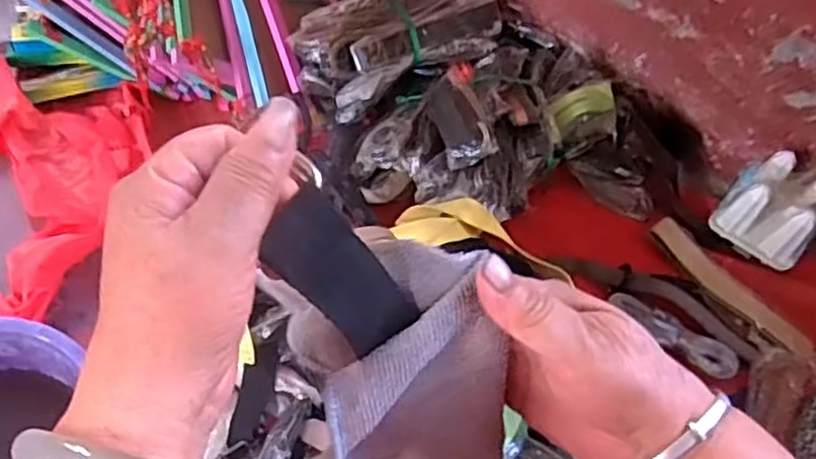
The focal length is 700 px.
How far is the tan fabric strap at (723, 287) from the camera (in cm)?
95.4
